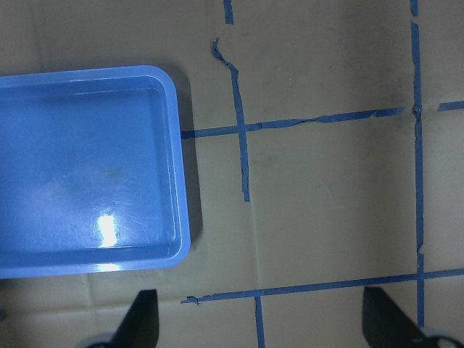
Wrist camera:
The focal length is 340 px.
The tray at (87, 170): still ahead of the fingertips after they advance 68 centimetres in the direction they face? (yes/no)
No
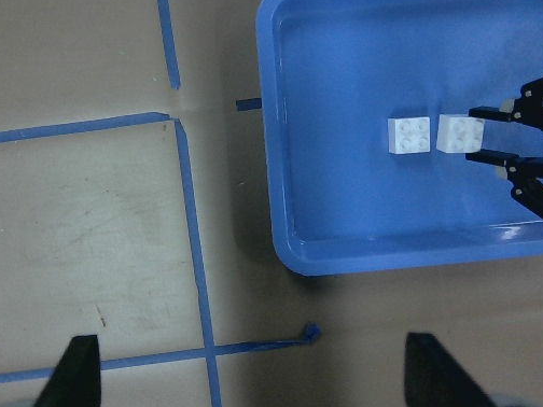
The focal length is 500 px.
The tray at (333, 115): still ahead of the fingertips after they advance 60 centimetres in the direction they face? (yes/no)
No
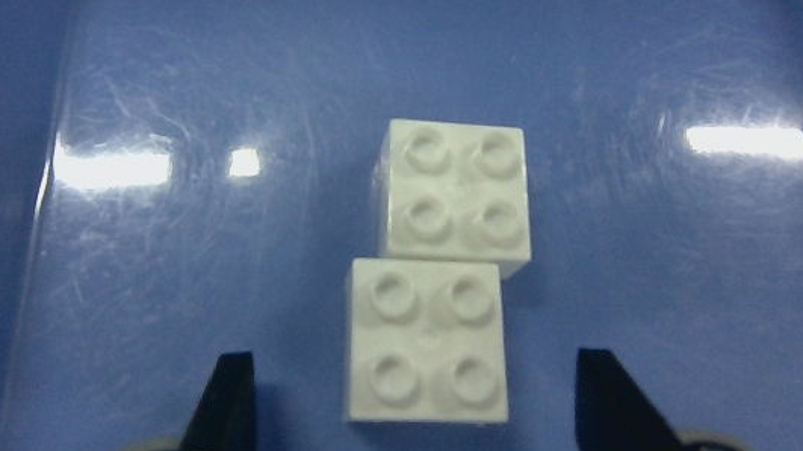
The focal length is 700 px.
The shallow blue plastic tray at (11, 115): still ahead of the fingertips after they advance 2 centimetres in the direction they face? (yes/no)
No
